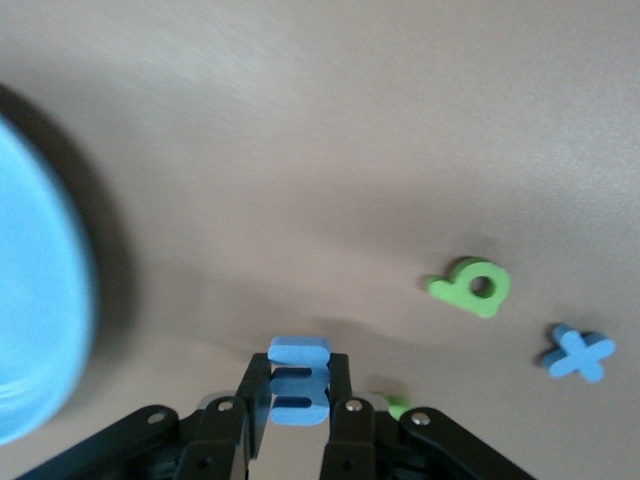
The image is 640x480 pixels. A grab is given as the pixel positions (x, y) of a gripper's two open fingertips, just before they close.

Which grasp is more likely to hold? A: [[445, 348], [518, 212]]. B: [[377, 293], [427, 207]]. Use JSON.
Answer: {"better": "A", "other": "misses"}

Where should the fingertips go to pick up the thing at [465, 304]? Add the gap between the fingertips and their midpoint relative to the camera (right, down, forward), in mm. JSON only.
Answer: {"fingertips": [[445, 321], [493, 234]], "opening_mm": 46, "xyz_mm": [66, 16, 176]}

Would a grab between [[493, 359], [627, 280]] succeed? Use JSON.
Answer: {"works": false, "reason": "slips"}

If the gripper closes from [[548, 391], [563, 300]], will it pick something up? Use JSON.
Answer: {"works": true}

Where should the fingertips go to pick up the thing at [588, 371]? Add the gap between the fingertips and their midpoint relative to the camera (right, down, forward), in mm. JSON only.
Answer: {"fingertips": [[526, 341], [625, 362]], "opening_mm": 47, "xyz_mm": [119, 51, 181]}

